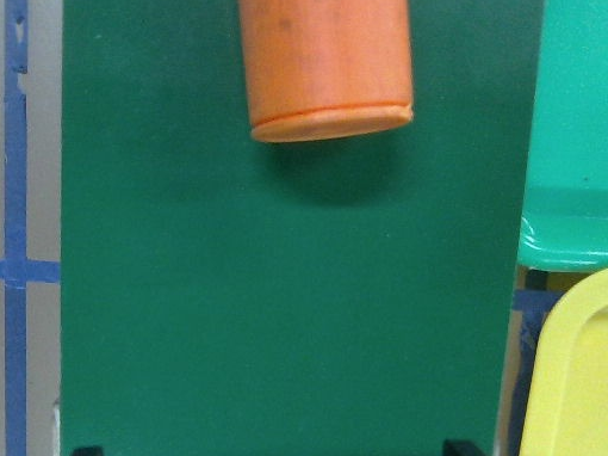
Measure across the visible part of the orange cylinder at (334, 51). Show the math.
True size ≈ 4.3 cm
Endpoints: (244, 57), (409, 47)
Apparent size = √((409 - 244)² + (57 - 47)²) = 165 px
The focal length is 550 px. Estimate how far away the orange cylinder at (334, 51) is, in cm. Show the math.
Depth = focal length × true size / apparent size = 550 × 4.3 / 165 = 14.3 cm
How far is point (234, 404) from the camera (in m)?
0.187
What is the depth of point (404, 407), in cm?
18.7
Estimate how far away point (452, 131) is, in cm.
17.5
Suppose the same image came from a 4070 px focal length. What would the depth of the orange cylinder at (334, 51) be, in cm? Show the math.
Depth = focal length × true size / apparent size = 4070 × 4.3 / 165 = 106.1 cm
